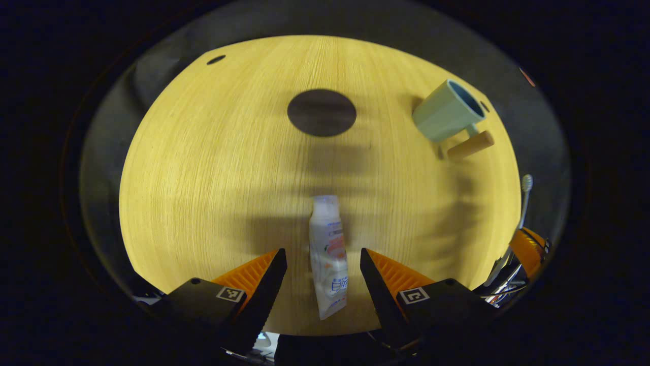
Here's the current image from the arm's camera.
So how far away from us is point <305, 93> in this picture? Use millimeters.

197 millimeters

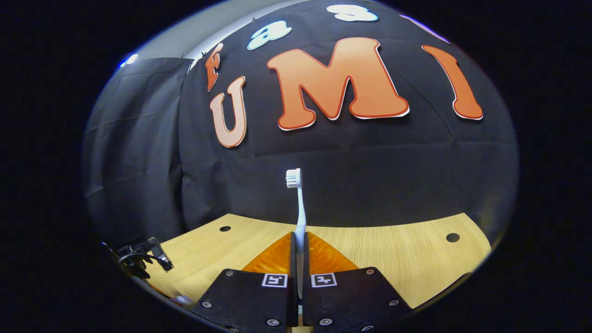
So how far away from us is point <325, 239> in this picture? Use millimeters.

417 millimeters

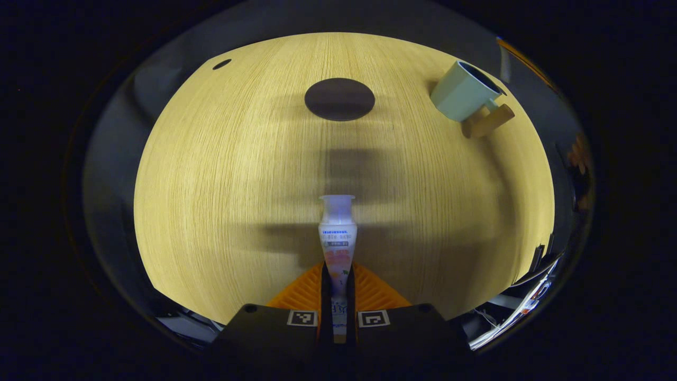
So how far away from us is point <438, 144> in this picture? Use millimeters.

192 millimeters

